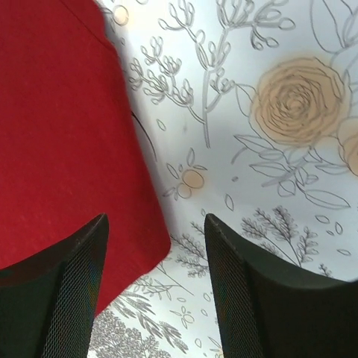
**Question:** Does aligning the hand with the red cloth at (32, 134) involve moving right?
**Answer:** no

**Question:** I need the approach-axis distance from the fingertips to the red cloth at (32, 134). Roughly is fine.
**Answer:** about 8 cm

